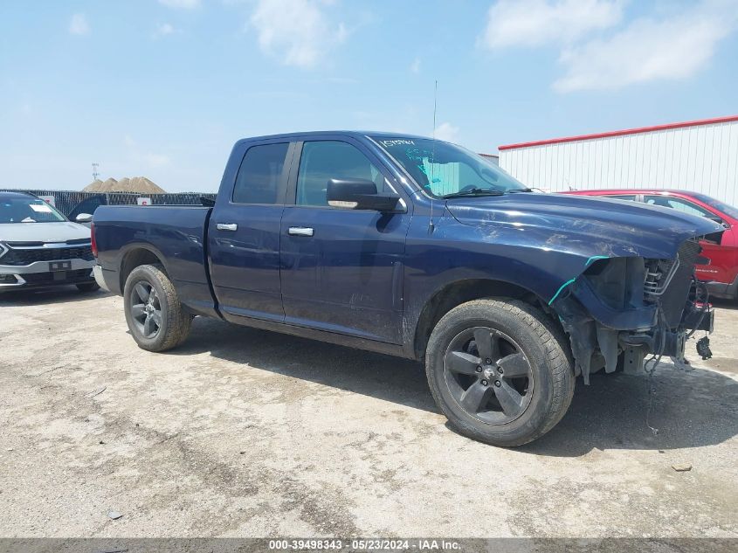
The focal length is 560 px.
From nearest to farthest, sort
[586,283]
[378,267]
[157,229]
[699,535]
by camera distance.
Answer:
[699,535] → [586,283] → [378,267] → [157,229]

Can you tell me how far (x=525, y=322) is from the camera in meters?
3.09

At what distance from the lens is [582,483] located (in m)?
2.85

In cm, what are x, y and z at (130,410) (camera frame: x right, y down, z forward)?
(-169, 95, 395)

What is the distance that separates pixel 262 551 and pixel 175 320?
325cm

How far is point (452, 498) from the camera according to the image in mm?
2725

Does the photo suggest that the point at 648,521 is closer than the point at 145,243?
Yes

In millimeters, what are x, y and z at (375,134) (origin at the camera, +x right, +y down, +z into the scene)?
(45, -1054, 4133)

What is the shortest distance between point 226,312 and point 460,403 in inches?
90.8

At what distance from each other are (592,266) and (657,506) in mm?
1213

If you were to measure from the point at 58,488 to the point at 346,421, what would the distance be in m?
1.67

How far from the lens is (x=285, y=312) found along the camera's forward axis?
14.1 feet

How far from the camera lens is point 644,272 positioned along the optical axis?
3.00 m

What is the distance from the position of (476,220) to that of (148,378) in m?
3.05

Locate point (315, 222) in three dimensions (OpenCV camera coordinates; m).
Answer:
(-0.38, -0.39, 4.02)

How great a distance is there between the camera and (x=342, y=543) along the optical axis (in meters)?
2.37

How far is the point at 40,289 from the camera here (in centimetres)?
887

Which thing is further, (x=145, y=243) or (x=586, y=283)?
(x=145, y=243)

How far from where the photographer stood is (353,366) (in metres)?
4.88

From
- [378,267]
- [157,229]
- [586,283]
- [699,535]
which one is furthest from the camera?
[157,229]

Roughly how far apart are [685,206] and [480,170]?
4.64 m

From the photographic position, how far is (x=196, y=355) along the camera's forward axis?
5344mm

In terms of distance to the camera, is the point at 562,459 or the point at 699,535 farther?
the point at 562,459
